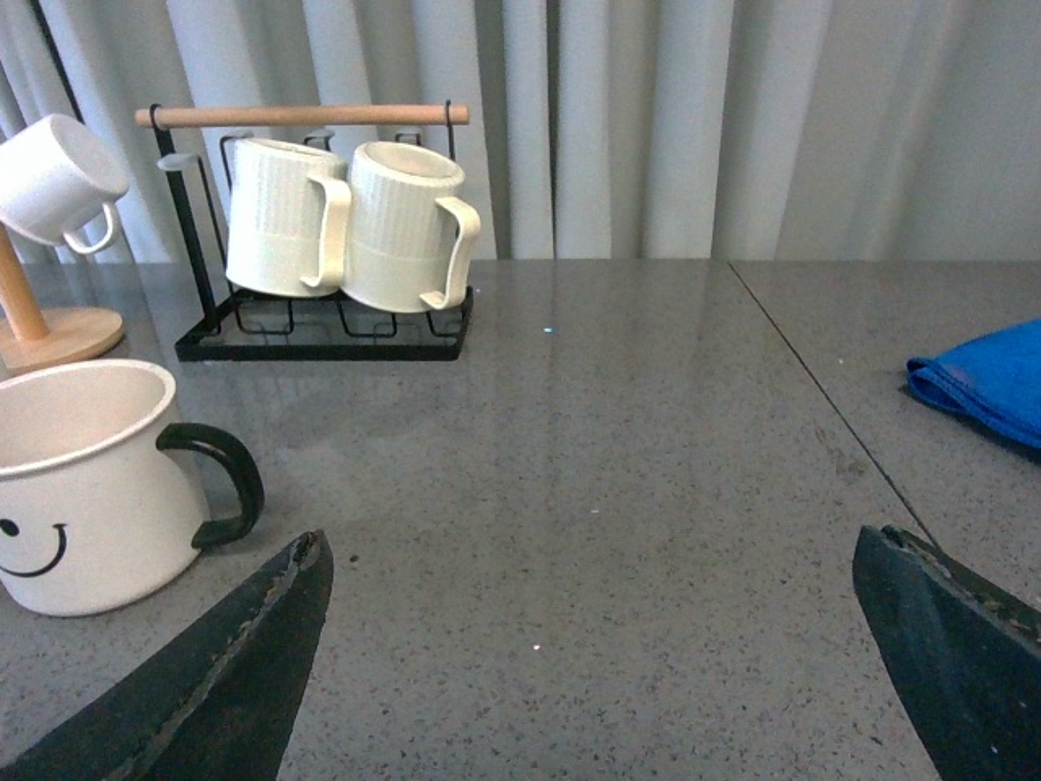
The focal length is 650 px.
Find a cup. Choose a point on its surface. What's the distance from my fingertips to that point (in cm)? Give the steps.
Where the fingertips would meet: at (572, 543), depth ≈ 10.0 cm
Cup: at (85, 484), depth ≈ 25.6 cm
Ahead = object depth - fingertip depth = 25.6 - 10.0 = 15.6 cm
Right of the fingertips ≈ -18.2 cm
Down from the fingertips ≈ 1.2 cm
Total distance = sqrt(ahead^2 + right^2 + down^2) = sqrt(15.6^2 + (-18.2)^2 + 1.2^2) = 24.0 cm
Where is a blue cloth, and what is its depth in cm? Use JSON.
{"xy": [991, 376], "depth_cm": 40.1}
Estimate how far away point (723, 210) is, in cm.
70.7
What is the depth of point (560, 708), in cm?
24.6
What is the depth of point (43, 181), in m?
0.46
